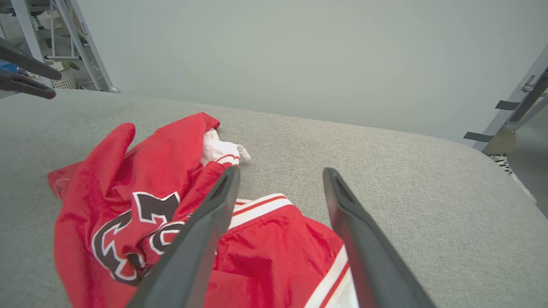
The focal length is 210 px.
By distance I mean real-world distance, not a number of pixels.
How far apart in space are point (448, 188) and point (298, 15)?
1.449 feet

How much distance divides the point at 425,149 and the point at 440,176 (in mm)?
67

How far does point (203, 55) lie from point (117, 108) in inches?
11.45

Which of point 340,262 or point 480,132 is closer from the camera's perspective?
point 340,262

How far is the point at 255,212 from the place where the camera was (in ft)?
0.634

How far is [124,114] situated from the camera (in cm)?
37.8

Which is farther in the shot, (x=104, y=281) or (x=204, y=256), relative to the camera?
(x=104, y=281)

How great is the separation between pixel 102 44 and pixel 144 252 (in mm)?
820

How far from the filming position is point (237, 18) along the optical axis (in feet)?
1.654

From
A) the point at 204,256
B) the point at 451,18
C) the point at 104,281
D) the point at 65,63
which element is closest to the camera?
the point at 204,256

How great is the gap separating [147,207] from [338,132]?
1.024 ft

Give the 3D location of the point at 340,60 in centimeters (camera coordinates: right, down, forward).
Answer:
(16.0, -22.3, 50.1)

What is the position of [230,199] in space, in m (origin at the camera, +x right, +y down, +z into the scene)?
(-0.019, 0.020, 0.091)

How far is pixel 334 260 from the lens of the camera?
0.178 m

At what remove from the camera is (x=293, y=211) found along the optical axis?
198 millimetres

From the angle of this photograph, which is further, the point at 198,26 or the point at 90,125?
the point at 198,26

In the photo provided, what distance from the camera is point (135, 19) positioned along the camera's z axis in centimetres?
57.9

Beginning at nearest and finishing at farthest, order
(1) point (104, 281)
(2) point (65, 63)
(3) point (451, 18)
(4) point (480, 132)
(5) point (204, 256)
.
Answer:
(5) point (204, 256) → (1) point (104, 281) → (3) point (451, 18) → (4) point (480, 132) → (2) point (65, 63)

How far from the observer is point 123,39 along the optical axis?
632mm

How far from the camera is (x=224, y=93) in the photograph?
64.7 cm

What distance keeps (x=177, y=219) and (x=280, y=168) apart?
14.7 cm

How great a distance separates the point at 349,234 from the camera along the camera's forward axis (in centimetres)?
7.4

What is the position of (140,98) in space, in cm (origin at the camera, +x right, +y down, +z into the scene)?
(-28.7, -11.9, 44.7)
